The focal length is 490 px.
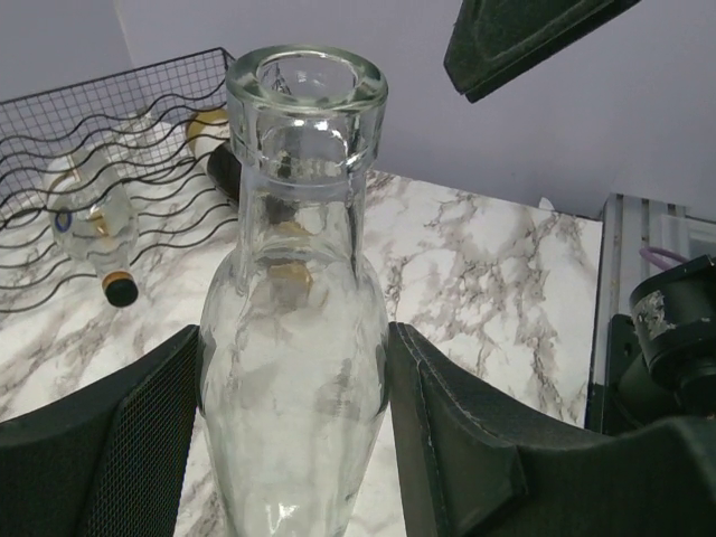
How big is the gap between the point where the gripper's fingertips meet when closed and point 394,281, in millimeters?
399

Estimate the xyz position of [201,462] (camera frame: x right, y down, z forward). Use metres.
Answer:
(-0.131, 0.162, 0.392)

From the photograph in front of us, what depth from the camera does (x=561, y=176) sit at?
657 mm

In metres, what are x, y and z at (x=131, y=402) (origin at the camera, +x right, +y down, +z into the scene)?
(-0.040, 0.024, 0.082)

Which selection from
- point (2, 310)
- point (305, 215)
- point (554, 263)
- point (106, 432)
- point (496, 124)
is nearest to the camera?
point (106, 432)

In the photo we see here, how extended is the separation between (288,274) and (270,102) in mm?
37

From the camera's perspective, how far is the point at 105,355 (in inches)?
18.18

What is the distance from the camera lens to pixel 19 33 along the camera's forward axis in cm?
58.4

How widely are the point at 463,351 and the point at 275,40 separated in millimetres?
488

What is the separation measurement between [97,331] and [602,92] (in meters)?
0.613

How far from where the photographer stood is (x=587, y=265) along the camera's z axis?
56.7 centimetres

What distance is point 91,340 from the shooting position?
1.550ft

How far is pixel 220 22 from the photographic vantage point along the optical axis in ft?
2.212

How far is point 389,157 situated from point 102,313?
0.447 m

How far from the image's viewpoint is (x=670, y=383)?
1.164ft

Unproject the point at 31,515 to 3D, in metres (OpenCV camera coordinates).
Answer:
(-0.038, 0.029, 0.053)

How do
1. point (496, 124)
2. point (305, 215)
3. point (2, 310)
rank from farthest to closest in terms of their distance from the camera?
point (496, 124) → point (2, 310) → point (305, 215)

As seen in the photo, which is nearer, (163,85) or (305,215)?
(305,215)

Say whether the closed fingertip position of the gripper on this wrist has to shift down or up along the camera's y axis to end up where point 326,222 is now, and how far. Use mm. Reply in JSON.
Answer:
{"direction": "up", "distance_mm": 30}

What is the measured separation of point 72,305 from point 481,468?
54.7cm

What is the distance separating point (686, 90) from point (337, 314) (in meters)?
0.592

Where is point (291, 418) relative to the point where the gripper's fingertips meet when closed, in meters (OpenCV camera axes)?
(0.003, 0.016, -0.032)

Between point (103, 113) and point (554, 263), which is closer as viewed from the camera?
point (554, 263)

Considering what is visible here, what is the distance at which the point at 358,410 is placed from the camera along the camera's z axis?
123mm

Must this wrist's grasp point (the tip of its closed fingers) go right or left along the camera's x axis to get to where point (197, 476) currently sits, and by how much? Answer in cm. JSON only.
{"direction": "left", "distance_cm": 11.2}

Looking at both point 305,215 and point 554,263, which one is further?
point 554,263

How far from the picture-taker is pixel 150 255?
1.837ft
